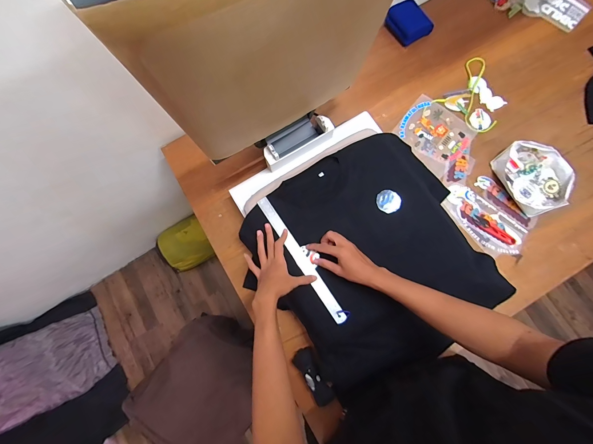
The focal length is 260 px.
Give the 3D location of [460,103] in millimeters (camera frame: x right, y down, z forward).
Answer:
(478, -346, 768)

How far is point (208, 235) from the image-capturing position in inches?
28.46

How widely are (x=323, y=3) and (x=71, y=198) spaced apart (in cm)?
149.5

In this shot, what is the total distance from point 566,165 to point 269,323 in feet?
2.800

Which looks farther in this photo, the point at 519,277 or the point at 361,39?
the point at 519,277

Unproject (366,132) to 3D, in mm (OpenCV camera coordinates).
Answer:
(179, -228, 673)

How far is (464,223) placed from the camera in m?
0.717

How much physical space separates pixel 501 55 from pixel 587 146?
36.9 centimetres

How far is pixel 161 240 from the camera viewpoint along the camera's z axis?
128.6cm

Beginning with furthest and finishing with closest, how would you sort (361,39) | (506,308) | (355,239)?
(506,308) → (355,239) → (361,39)

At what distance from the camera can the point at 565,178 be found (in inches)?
27.67

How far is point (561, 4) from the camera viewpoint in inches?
32.19

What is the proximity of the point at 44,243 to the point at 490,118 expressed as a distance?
196.0 cm

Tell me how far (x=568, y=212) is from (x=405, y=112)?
52.2cm

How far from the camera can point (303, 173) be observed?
0.632 m

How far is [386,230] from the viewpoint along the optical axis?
0.619m

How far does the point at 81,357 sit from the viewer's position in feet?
4.589

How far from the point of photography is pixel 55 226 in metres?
1.333

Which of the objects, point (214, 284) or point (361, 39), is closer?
point (361, 39)

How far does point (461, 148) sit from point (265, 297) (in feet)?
2.231

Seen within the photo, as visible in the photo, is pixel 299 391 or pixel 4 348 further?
pixel 4 348

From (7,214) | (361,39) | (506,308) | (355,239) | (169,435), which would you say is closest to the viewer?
(361,39)

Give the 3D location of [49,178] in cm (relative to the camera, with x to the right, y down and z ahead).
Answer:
(-112.1, -19.9, 119.6)
